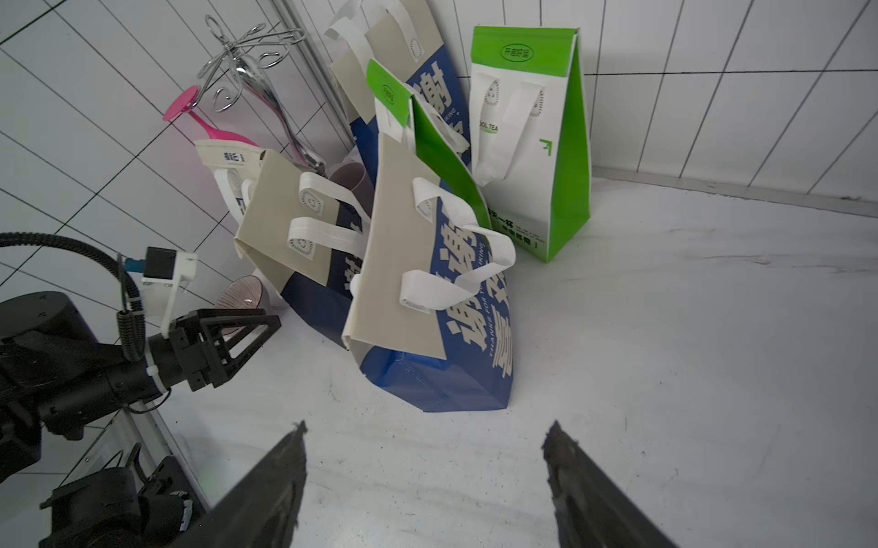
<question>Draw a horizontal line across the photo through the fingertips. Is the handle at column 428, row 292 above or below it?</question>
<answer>above</answer>
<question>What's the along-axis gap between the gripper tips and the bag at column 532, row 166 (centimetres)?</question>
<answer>30.4</answer>
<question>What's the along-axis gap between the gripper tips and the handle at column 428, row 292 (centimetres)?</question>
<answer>14.5</answer>
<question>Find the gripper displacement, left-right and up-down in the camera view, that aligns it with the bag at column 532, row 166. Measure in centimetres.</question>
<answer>right 11.7, up 3.4</answer>
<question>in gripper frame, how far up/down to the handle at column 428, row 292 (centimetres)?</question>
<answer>down 3.0</answer>
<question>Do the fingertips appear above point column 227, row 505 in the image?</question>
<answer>yes</answer>
